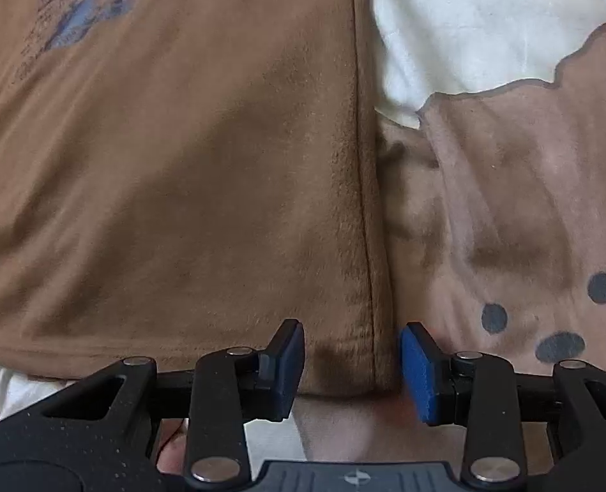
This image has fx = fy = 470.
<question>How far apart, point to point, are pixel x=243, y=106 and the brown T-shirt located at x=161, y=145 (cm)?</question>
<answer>5.0</answer>
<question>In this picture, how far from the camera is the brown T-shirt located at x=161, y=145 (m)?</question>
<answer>0.225</answer>
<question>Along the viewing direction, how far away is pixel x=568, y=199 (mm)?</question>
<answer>141</answer>
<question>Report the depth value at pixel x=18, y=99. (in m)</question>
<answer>0.353</answer>
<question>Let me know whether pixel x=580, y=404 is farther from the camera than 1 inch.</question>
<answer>yep</answer>
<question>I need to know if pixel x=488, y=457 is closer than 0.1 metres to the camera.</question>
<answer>yep</answer>
